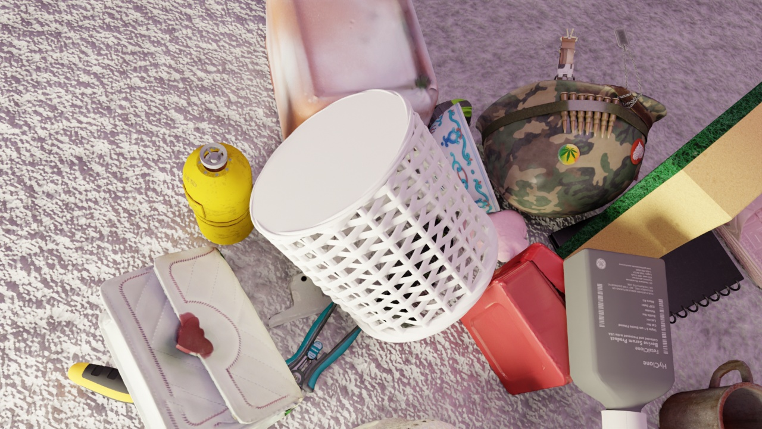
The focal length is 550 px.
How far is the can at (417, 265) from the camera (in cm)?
65.9
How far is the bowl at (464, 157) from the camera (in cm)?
69.0
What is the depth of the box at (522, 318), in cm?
60.7
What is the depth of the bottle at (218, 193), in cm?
59.7
